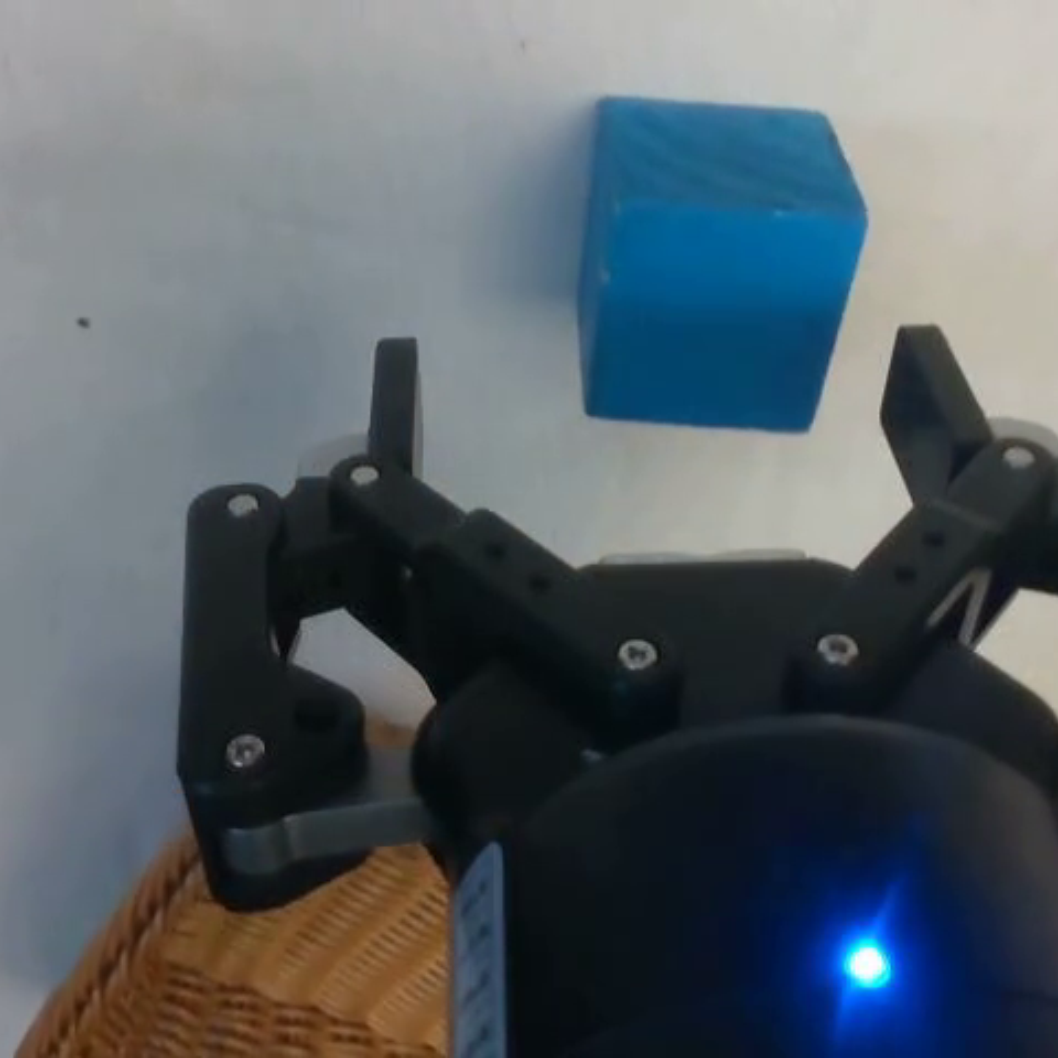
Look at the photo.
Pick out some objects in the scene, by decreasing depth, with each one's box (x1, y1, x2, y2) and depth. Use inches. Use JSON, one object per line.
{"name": "brown wicker basket", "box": [18, 835, 447, 1058], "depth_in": 18.6}
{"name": "blue wooden cube", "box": [577, 99, 866, 430], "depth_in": 9.9}

